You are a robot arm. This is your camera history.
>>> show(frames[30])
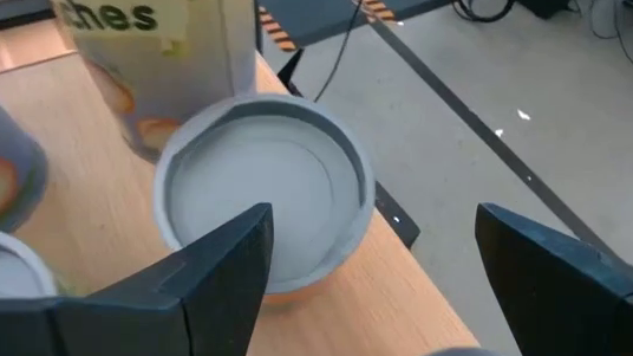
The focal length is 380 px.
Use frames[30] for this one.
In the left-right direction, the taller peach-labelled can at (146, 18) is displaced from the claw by 0.068 m to the left.
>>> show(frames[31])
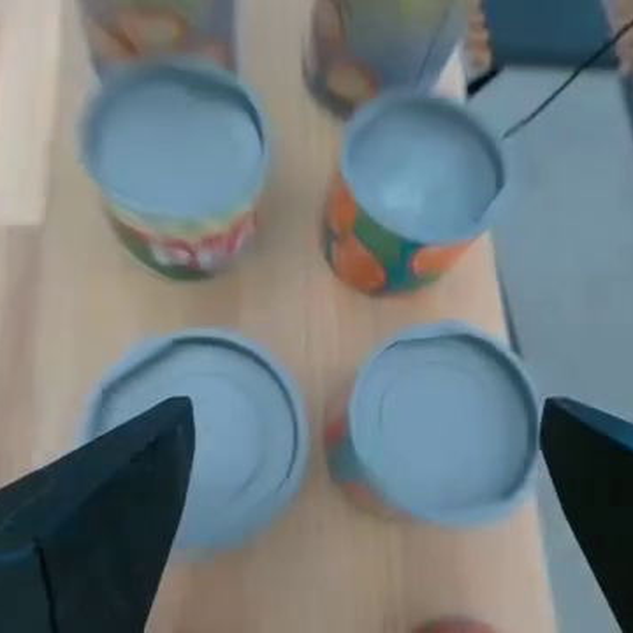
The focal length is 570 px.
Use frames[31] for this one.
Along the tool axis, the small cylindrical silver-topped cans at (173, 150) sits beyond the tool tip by 0.104 m.
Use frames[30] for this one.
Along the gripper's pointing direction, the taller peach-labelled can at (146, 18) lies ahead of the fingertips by 0.021 m.
